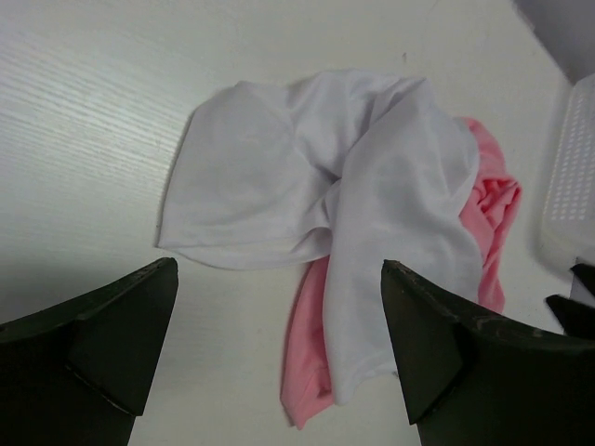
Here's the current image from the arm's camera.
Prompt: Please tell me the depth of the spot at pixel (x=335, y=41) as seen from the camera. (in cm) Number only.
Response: 33.0

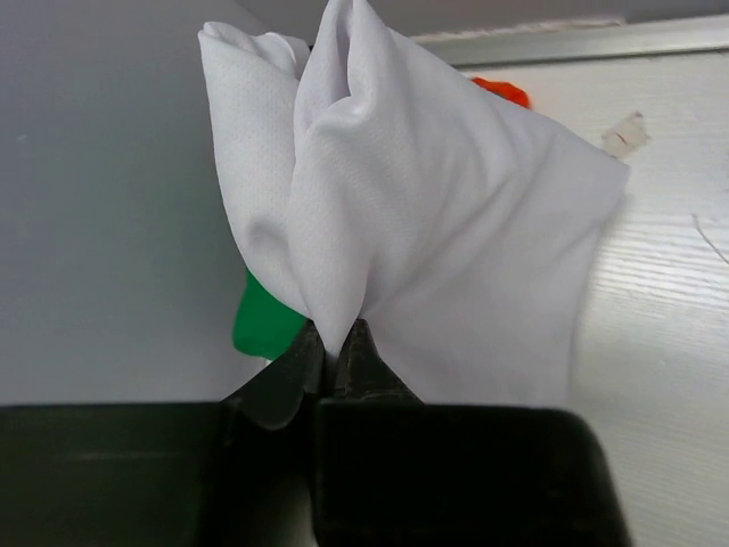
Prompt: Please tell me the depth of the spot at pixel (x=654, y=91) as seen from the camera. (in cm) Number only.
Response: 28.8

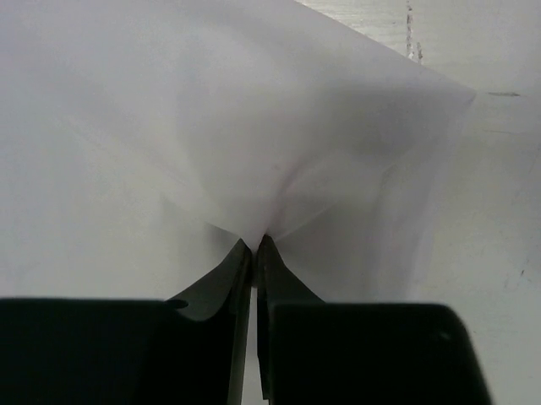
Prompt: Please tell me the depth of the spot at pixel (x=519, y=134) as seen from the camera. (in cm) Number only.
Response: 12.7

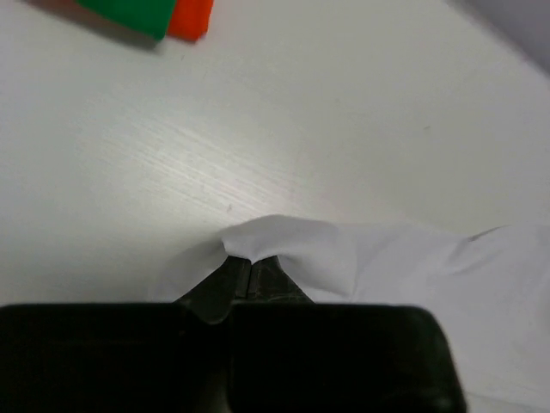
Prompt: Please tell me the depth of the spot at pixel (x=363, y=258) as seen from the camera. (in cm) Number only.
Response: 35.4

